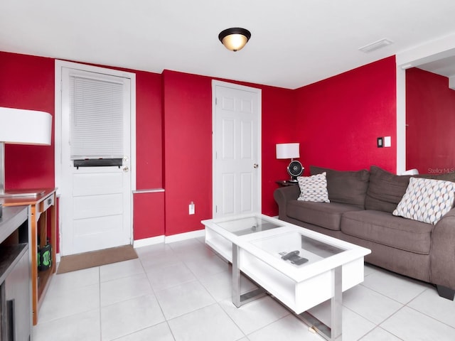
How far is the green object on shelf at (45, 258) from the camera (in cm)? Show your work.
Endpoints: (45, 245), (45, 270)
True size: about 24.0 cm
Apparent size = 270 - 245 = 25 px
Focal length: about 240 px
Depth = focal length * true size / apparent size = 240 * 24.0 / 25 = 230.4 cm
